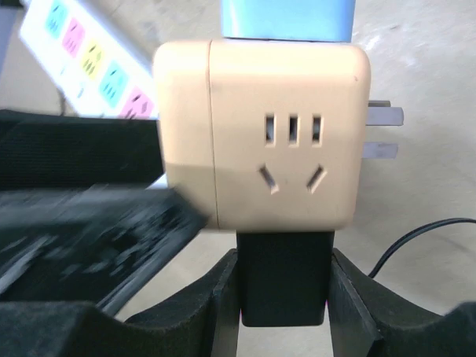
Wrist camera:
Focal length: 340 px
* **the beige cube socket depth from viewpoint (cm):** 8.9
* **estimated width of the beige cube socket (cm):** 5.5
